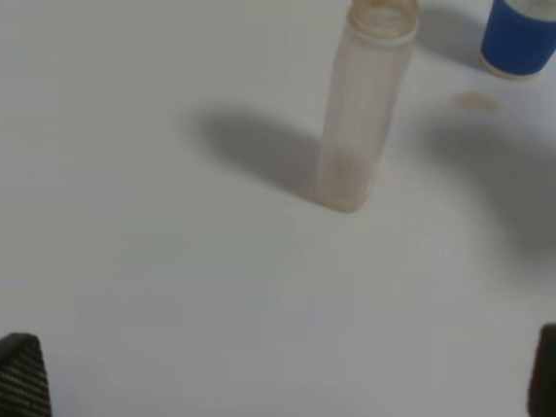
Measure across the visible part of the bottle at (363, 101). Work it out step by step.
Physical size ≈ 4.1 cm
Edge pixels: (330, 92), (391, 109)
Apparent size = √((391 - 330)² + (109 - 92)²) = 63 px
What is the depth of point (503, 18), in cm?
51.5
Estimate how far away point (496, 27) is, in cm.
52.6
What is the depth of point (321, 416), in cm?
34.3
